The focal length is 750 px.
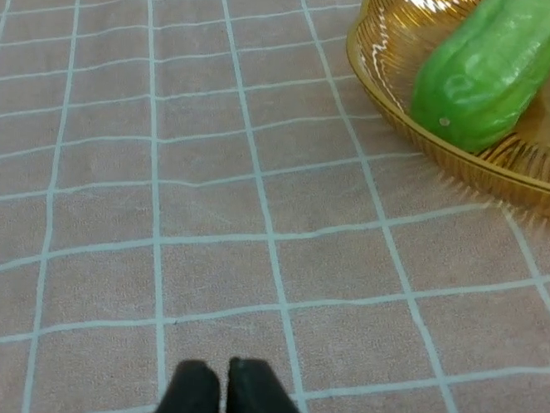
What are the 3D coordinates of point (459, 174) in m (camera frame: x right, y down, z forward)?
(0.078, -0.014, 0.328)

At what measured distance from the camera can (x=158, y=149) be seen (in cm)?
36.8

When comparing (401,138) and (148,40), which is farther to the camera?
(148,40)

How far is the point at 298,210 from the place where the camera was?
1.089ft

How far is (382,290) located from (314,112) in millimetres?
124

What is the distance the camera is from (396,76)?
387 mm

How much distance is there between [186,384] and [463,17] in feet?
1.198

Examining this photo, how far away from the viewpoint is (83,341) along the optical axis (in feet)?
0.920

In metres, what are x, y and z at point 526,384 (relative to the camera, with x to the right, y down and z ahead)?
(0.085, 0.061, 0.265)

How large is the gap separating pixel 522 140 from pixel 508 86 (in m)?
0.041

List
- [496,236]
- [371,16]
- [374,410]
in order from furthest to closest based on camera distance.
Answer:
[371,16], [496,236], [374,410]

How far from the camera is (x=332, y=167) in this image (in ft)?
1.160

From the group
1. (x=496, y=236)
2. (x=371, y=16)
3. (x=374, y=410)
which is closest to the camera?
(x=374, y=410)

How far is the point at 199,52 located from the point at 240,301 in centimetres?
19.3

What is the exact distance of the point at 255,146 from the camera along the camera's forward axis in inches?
14.44

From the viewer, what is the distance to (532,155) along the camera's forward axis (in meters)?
0.343

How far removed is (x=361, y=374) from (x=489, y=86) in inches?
5.18

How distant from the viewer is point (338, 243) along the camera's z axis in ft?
1.033

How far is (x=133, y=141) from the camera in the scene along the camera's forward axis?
14.70 inches

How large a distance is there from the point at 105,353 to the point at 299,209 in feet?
0.353

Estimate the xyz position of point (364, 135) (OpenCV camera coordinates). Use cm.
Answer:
(4.3, -3.5, 37.0)

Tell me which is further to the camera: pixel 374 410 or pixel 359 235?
pixel 359 235

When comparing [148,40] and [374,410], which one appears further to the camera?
[148,40]
